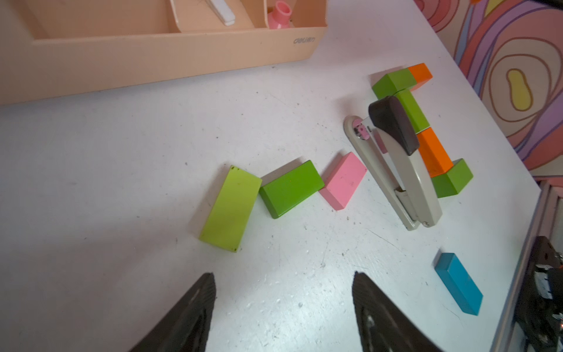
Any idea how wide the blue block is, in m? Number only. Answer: 0.030
